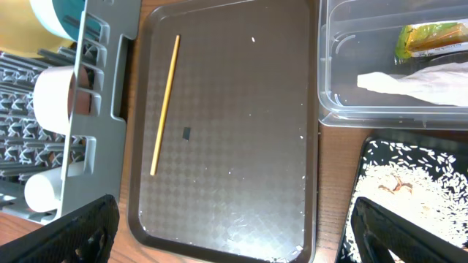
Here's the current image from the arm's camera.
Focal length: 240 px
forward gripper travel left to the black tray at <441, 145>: 16.3 cm
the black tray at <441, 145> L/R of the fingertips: right
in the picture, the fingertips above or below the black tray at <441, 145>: below
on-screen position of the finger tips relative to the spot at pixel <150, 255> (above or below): above
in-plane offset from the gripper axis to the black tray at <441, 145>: 23.4 cm right and 5.4 cm down
